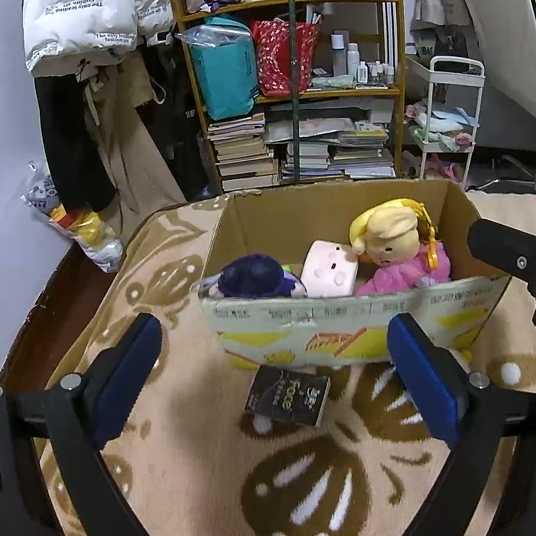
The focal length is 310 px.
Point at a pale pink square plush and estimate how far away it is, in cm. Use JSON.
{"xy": [329, 269], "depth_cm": 28.9}
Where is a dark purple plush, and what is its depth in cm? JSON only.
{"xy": [252, 276], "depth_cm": 19.5}
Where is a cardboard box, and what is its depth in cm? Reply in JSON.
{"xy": [329, 331], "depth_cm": 21.8}
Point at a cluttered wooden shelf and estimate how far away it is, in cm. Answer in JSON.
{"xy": [294, 82], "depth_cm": 81.0}
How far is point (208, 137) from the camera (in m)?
0.977
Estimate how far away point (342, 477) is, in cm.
18.9
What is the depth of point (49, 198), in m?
0.777
